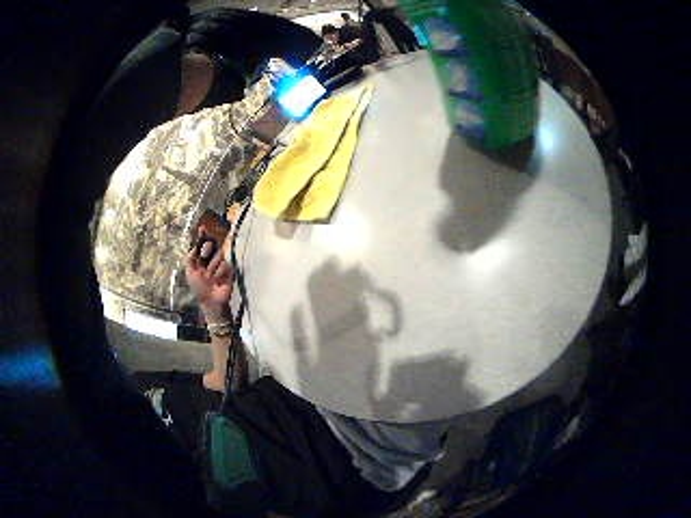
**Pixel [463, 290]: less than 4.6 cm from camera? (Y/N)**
N.

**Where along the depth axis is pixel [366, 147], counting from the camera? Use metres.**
0.143 m.

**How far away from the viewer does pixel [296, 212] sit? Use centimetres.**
16.8 cm.

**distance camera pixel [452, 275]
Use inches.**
3.3 in.

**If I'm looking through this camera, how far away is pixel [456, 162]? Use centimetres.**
9.2 cm.

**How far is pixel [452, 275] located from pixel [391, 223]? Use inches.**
2.1 in.

